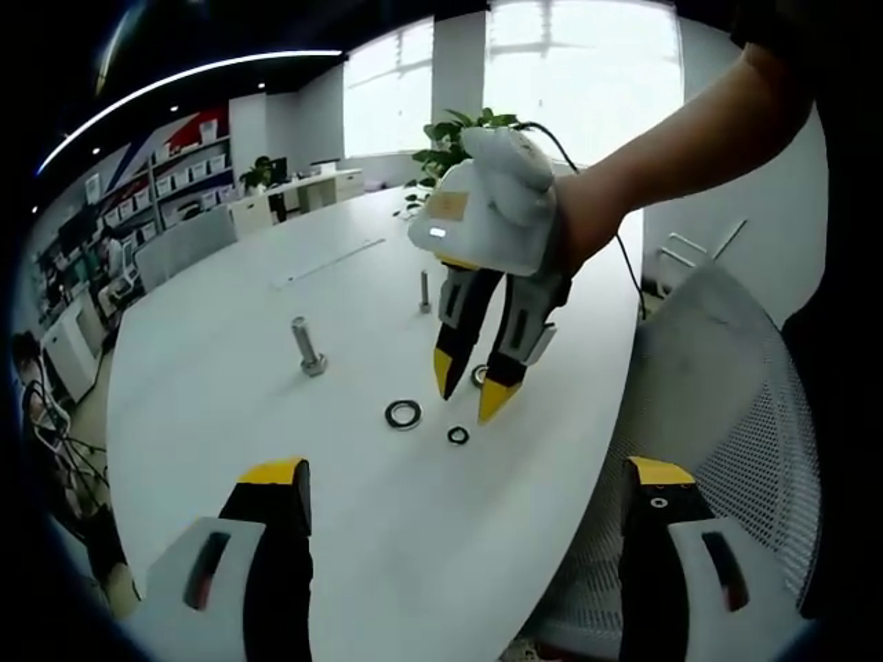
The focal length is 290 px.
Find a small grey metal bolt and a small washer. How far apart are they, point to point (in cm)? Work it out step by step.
Small grey metal bolt: at (313, 364), depth ~ 29.4 cm
Small washer: at (396, 406), depth ~ 26.8 cm
Gap in the image plane ~ 10.7 cm
Depth gap = 29.4 - 26.8 = 2.6 cm
Total distance = sqrt(gap in the image plane**2 + depth gap**2) = sqrt(10.7**2 + 2.6**2) = 11.0 cm
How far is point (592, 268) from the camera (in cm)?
54.3
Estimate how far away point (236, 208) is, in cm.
174.8
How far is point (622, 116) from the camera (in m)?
1.507
